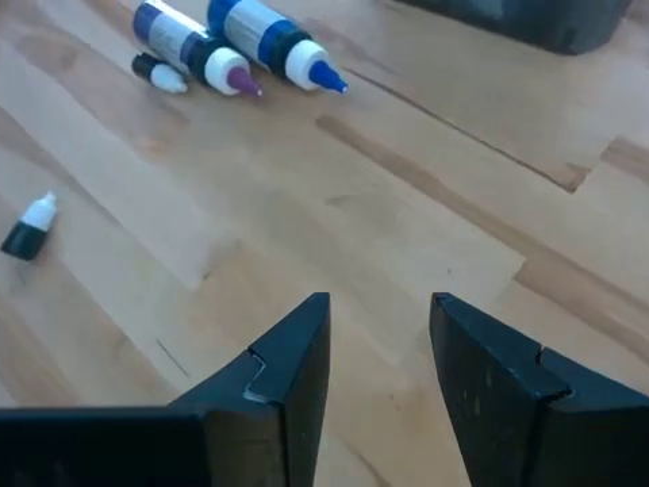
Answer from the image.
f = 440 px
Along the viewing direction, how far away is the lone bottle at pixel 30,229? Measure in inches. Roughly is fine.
~12 in

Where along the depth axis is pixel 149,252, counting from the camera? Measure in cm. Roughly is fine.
~30 cm

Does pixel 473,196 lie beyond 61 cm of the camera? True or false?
False

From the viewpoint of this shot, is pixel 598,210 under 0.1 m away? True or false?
False

